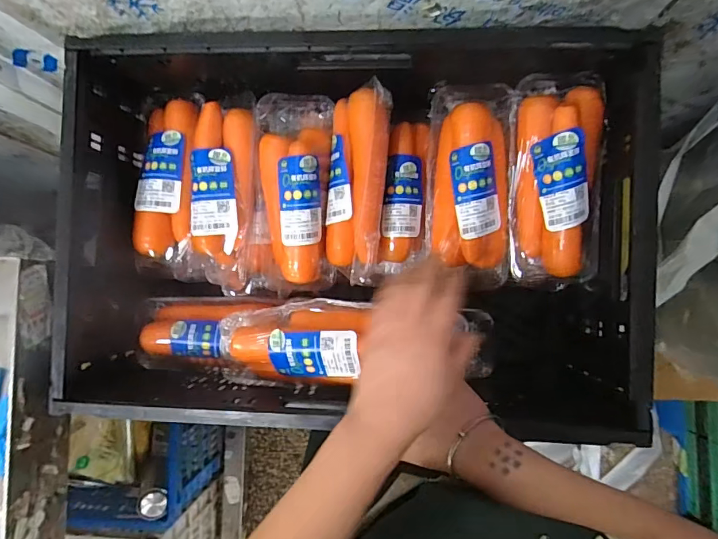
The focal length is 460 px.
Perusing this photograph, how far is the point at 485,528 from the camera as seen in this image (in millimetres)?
332

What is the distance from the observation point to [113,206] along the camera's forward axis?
1.792ft

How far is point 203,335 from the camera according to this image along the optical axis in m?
0.565

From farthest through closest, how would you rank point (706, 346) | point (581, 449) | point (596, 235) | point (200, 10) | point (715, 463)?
point (581, 449), point (715, 463), point (706, 346), point (596, 235), point (200, 10)

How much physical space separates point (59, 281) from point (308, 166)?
287 millimetres

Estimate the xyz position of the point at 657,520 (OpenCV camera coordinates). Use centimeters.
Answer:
(20.3, 17.1, 31.1)

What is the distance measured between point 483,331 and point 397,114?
1.037ft

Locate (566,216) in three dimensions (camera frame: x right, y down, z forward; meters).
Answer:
(0.219, -0.056, 0.482)

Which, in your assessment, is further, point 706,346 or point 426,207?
point 706,346

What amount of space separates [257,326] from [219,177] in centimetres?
17.9

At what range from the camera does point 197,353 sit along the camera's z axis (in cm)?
56.5

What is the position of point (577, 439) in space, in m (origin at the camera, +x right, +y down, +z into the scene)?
(0.231, 0.180, 0.482)

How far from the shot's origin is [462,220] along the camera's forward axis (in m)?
0.506

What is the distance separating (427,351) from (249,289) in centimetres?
32.4

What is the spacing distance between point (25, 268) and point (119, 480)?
2.517ft

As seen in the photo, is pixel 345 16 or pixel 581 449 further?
pixel 581 449

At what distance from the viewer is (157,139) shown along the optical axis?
1.856 ft

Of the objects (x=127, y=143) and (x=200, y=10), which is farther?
(x=127, y=143)

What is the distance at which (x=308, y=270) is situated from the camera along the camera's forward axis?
1.761 feet

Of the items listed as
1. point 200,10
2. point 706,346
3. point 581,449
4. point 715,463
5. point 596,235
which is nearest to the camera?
point 200,10

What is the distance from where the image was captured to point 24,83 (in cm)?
56.0

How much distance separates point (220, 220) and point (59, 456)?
12.55 inches

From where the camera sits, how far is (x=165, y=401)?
515 mm
